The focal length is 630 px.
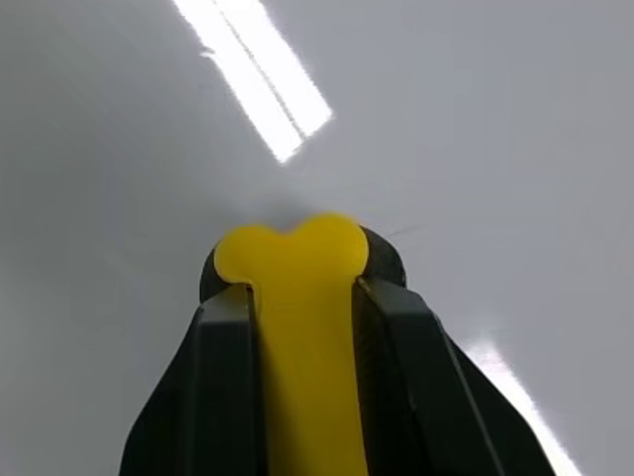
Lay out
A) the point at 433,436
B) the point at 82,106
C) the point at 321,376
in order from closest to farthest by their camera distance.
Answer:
the point at 433,436 < the point at 321,376 < the point at 82,106

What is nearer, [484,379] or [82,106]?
[484,379]

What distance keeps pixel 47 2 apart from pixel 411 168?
0.085m

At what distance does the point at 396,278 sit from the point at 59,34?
0.286 ft

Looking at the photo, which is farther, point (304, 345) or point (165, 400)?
point (304, 345)

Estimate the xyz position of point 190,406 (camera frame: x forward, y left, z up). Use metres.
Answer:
(0.066, 0.014, -0.018)

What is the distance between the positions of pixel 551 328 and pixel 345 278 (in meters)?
0.055

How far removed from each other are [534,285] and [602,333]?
0.053ft

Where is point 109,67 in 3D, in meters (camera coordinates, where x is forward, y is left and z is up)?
(0.129, 0.044, 0.036)

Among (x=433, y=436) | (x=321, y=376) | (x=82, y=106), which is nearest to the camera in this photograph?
(x=433, y=436)

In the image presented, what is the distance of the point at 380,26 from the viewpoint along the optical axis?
5.30 inches

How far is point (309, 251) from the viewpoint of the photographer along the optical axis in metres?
0.096

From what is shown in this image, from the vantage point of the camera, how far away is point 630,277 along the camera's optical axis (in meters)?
0.131

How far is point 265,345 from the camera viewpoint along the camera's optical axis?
0.092 metres

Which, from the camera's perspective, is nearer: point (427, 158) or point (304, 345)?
point (304, 345)

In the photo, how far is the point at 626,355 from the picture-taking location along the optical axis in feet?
0.424

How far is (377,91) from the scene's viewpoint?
13.3 centimetres

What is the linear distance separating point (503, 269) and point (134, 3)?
9.4cm

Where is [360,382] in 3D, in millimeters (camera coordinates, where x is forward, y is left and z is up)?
(89, -6, -20)

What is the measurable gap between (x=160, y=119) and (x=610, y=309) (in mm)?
98

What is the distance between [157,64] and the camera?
13.0cm

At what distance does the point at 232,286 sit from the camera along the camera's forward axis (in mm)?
94

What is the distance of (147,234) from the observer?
12.6cm
